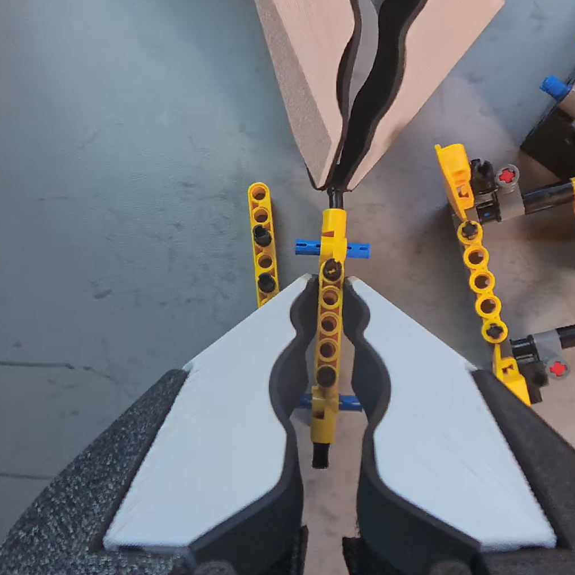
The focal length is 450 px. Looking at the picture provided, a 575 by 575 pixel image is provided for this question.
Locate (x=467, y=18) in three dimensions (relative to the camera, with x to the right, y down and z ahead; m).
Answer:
(0.045, -0.064, 0.112)

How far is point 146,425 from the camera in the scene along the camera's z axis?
8.3 cm

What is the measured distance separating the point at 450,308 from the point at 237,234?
82 mm

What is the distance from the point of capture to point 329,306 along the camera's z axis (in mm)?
139

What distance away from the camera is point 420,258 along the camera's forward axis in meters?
0.164

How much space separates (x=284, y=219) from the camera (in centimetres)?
17.0

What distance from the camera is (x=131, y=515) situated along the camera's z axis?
2.63 inches

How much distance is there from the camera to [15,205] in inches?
6.94

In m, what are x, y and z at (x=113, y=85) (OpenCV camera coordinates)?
(-0.062, -0.072, 0.182)

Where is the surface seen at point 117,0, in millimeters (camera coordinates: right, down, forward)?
(-61, -105, 187)

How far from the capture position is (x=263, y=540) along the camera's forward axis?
2.67 inches

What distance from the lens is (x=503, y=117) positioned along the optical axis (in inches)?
6.74

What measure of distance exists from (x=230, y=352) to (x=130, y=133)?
0.113m

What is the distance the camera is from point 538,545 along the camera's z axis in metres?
0.057
